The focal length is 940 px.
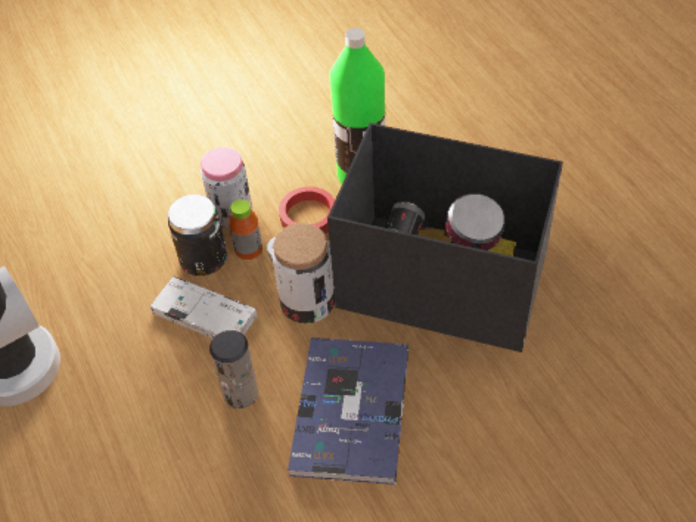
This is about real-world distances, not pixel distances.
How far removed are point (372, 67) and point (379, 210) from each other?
252 millimetres

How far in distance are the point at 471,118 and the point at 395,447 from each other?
27.49 inches

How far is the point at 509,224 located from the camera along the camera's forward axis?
1517 millimetres

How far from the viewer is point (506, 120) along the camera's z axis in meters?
1.749

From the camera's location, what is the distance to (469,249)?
1285 millimetres

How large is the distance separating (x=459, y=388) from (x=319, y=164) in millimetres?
516

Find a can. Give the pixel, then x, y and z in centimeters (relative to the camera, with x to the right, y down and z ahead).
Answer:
(475, 221), at (18.6, -5.7, 136.5)

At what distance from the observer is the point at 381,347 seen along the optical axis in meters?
1.430

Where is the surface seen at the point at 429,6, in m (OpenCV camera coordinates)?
(0.173, -0.537, 1.969)

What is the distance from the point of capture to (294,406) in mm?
1399

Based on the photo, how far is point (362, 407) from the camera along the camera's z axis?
1.369 meters

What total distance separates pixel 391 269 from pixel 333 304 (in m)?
0.160

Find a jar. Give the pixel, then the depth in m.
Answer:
(224, 180), 1.518 m

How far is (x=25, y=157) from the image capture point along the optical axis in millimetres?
1742

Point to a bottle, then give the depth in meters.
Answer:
[245,230], 1.514 meters

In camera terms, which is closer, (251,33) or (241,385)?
(241,385)

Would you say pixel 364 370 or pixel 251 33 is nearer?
pixel 364 370

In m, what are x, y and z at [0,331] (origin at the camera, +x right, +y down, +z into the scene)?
(-0.472, 0.095, 1.320)

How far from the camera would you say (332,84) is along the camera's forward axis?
4.892 feet
